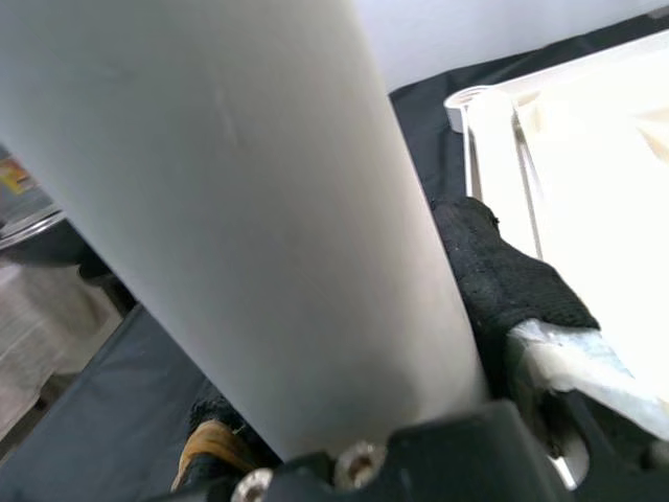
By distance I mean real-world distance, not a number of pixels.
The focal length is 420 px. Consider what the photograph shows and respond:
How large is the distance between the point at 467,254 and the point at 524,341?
0.016 m

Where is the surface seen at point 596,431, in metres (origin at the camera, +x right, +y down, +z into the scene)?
(0.038, 0.027, 0.061)

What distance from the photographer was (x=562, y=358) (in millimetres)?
66

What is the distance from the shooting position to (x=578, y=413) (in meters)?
0.064

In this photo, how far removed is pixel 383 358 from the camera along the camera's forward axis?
0.067 metres

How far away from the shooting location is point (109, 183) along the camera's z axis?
0.050 meters

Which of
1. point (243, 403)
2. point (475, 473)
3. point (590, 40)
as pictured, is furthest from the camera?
point (590, 40)

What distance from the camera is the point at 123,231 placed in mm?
54

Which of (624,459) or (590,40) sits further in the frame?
(590,40)

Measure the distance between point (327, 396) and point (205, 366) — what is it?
2.0 cm

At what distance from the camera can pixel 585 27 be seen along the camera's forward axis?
545mm

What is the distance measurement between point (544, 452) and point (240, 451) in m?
0.045

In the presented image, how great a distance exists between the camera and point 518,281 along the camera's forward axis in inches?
2.58

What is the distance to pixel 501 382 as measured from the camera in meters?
0.069

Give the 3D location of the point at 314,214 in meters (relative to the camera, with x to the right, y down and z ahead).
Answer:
(-0.003, -0.004, 0.055)

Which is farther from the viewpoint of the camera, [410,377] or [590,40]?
[590,40]

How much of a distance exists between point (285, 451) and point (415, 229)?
0.043 metres

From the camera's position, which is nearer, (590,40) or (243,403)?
(243,403)

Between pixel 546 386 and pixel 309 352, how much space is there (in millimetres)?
37

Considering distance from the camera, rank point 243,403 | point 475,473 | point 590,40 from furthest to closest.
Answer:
1. point 590,40
2. point 243,403
3. point 475,473

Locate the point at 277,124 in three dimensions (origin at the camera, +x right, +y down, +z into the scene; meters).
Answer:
(-0.007, -0.015, 0.051)

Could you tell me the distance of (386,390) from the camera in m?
0.069

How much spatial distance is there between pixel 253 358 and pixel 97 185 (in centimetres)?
3.2
